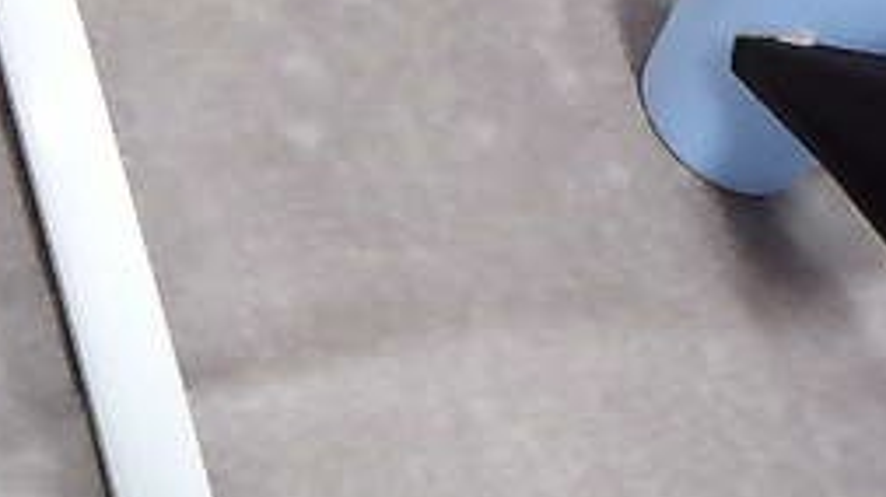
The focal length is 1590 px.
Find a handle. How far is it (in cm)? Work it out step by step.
Location: (117, 323)
Edge pixels: (72, 326), (160, 304)
Size in the image = √((160 - 72)² + (326 - 304)²) = 91 px
Physical size ≈ 1.8 cm
Depth = focal length × physical size / size in the image = 1590 × 1.8 / 91 = 31.5 cm
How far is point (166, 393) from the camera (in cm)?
32.7
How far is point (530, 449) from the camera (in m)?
0.373
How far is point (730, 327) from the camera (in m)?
0.422
